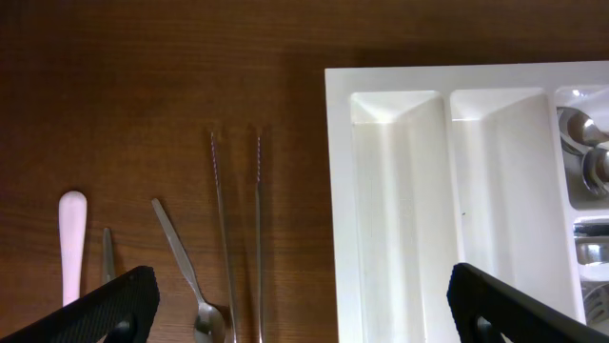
### If you were moving the spoon at (x=210, y=325) instead, would you move it left or right, as the camera sees it, to put it dead centre?
right

### Which half of the photo would you search to find the spoon at (x=210, y=325), left or right?
left

### Would telling the robot to swing its gripper rightward in the camera frame send it away from it or toward it, with respect to the thin utensil at (x=214, y=152)?
away from it

